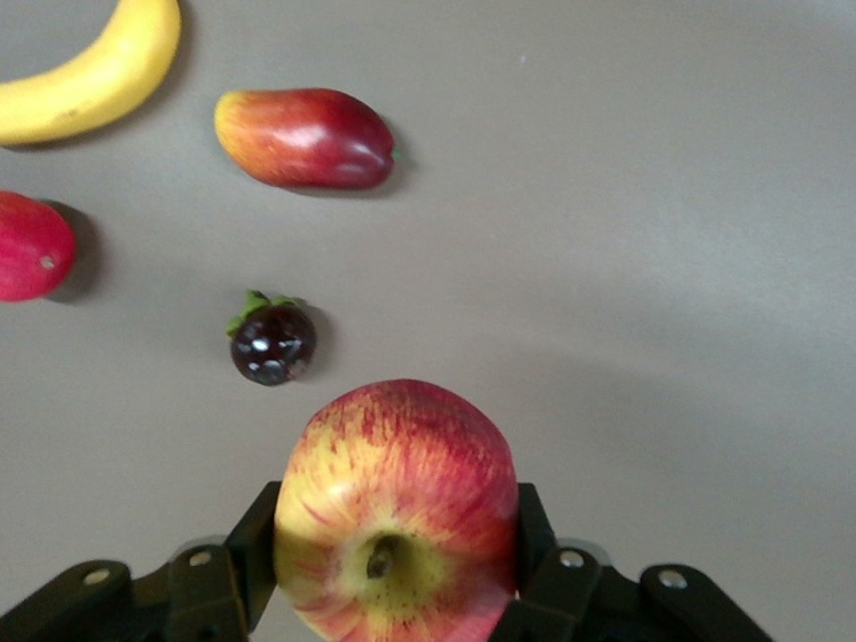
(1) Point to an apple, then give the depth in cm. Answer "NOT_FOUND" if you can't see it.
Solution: <396, 514>, 12.7 cm
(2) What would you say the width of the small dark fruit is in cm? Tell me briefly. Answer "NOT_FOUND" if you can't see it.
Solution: Approximately 6.3 cm.
